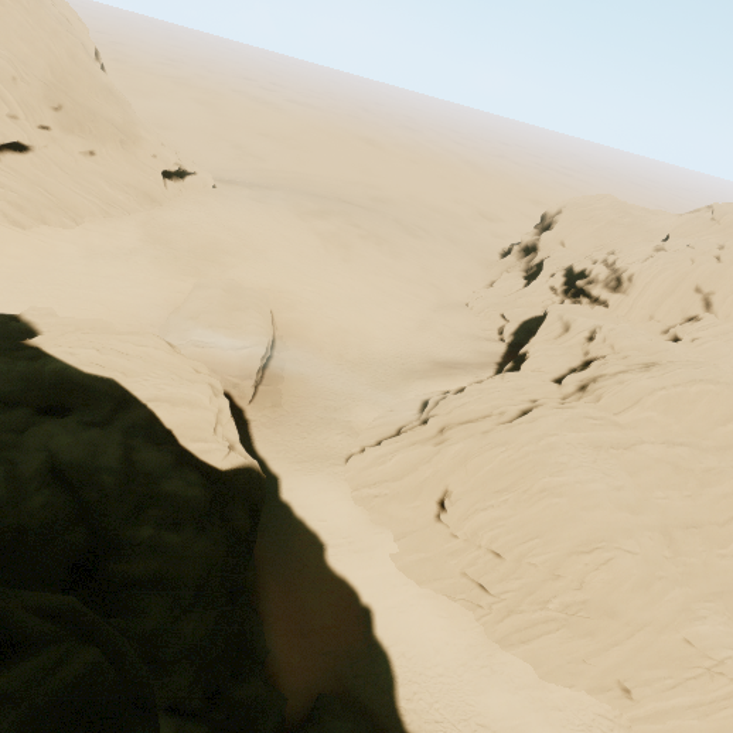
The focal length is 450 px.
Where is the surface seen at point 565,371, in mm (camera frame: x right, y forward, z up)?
(16066, 37203, -451)

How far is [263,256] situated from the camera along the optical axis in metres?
47.7

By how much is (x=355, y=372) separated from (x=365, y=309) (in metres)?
10.3

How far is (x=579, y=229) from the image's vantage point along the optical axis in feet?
225

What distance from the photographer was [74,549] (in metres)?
15.0

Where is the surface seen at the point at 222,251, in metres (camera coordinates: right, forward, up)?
(-14.61, 45.92, 11.62)

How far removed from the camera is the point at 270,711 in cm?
2032

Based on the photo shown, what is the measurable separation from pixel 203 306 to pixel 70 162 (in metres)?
22.7

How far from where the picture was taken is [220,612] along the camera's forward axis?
705 inches

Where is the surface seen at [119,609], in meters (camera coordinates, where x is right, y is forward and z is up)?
(-9.13, 16.13, -8.96)

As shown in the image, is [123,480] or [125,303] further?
[125,303]

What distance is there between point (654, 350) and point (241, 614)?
1375 inches

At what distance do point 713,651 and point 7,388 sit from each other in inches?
1459

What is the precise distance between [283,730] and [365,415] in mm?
21694

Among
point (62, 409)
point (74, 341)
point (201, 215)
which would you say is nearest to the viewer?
point (62, 409)

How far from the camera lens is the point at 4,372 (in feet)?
59.1

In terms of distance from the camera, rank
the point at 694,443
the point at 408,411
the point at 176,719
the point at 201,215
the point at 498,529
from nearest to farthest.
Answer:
the point at 176,719, the point at 498,529, the point at 694,443, the point at 408,411, the point at 201,215

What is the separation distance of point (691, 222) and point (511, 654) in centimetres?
5174

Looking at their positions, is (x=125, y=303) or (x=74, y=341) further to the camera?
(x=125, y=303)

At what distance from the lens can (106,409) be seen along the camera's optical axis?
724 inches

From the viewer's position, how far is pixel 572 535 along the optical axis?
23892 mm

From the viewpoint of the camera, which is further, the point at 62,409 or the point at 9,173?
the point at 9,173

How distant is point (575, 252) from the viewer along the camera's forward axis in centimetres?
6605
